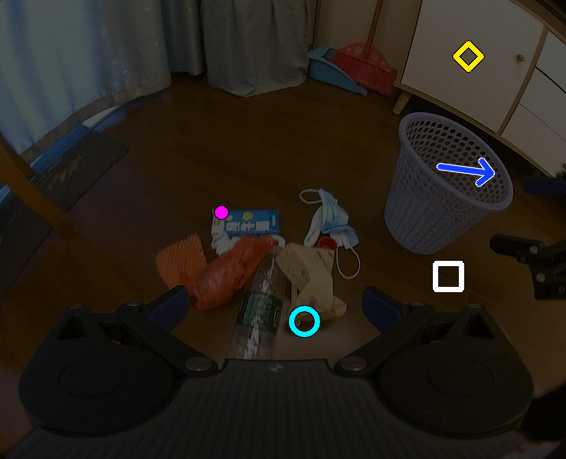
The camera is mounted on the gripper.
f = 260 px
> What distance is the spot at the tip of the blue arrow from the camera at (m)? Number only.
0.369
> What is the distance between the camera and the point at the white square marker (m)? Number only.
0.453
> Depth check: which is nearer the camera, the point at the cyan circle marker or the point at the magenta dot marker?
point at the cyan circle marker
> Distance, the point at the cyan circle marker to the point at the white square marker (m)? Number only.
0.312
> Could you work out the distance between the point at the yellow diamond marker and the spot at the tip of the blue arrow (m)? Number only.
0.408
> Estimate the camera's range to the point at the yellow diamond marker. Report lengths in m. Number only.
0.472
